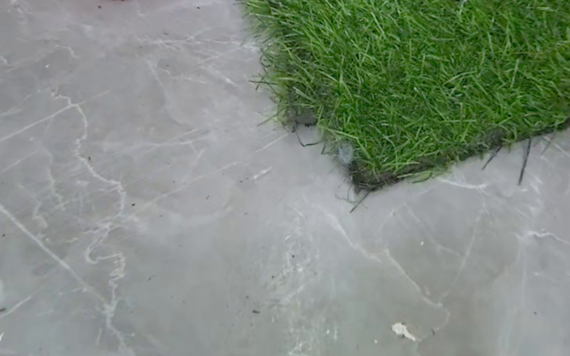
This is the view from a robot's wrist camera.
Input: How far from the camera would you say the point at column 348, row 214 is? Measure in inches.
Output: around 8.1 in
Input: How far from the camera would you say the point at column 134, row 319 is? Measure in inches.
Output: around 7.4 in
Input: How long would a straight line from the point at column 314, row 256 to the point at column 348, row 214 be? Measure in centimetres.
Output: around 2.4 cm
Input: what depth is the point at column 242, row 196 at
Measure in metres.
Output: around 0.211 m
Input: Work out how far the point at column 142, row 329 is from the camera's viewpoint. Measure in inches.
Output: around 7.4 in
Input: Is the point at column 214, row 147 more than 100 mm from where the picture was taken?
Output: yes
